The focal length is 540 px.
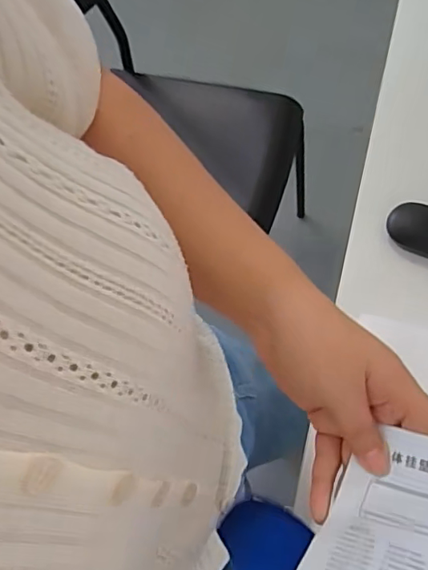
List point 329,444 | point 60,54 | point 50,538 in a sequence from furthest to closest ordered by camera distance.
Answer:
point 329,444 → point 60,54 → point 50,538

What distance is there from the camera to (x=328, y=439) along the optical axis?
0.319m

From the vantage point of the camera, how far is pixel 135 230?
0.761 ft

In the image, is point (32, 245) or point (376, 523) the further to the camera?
point (376, 523)

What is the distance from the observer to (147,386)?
22.7 cm

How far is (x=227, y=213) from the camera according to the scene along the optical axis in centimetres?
34.0

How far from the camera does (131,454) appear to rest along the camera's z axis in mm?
219

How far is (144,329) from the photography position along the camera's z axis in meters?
0.223

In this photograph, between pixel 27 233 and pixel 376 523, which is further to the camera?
pixel 376 523

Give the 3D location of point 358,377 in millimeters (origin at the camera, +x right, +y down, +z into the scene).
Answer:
(81, 52, 287)

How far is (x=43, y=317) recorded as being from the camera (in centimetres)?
19.3

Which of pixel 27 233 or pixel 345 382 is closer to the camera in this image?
pixel 27 233

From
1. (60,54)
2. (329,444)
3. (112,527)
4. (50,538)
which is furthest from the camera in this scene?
(329,444)

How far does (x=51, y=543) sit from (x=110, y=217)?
0.120 metres

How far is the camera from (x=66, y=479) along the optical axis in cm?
19.3

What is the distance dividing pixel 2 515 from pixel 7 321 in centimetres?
6.0

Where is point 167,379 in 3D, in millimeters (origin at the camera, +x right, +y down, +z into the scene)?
(-19, 42, 241)

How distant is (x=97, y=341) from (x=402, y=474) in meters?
0.188

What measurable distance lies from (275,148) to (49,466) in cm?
107.8

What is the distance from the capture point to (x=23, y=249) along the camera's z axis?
0.193m

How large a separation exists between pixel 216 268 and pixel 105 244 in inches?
4.57

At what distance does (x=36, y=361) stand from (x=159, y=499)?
0.332ft

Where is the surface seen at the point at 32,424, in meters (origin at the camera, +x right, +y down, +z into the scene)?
(-0.058, 0.046, 0.186)
